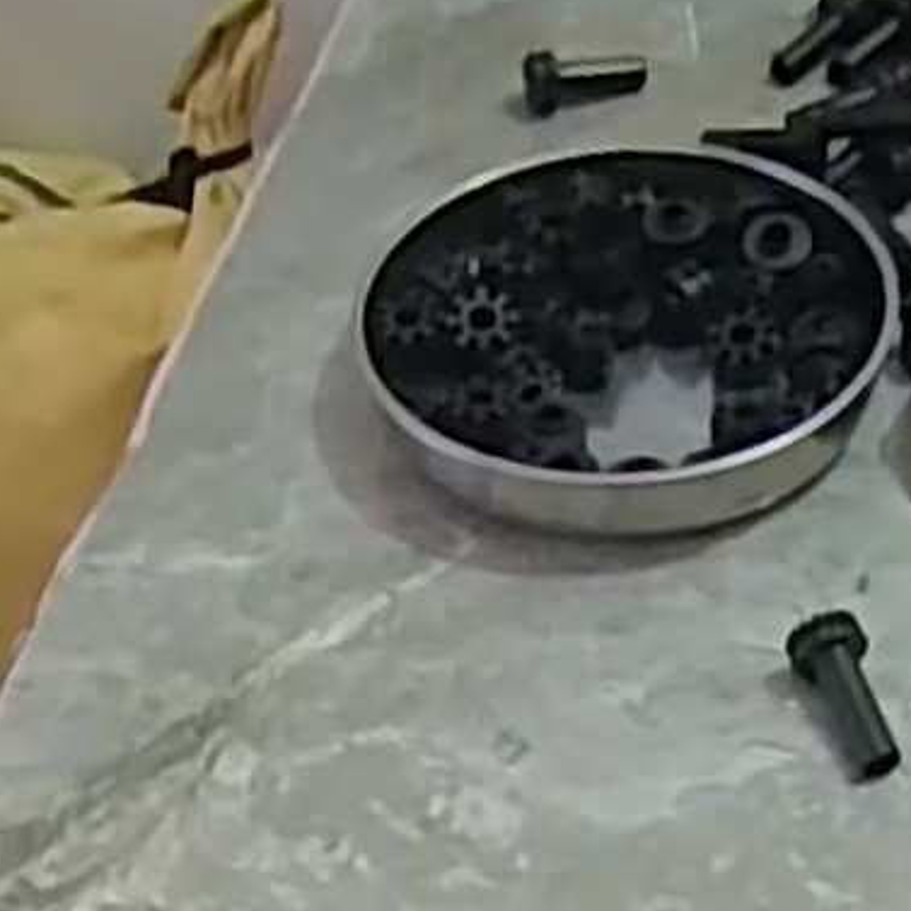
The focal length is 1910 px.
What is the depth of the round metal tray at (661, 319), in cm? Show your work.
Opposite edges: (353, 332), (902, 332)
Real size ≈ 14.7 cm
Size in pixels = 902 - 353 = 549 px
Depth = focal length × real size / size in pixels = 1910 × 14.7 / 549 = 51.1 cm
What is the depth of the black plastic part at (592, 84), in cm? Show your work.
Opposite edges: (523, 93), (646, 62)
Real size ≈ 4.0 cm
Size in pixels = √((646 - 523)² + (93 - 62)²) = 127 px
Depth = focal length × real size / size in pixels = 1910 × 4.0 / 127 = 60.2 cm
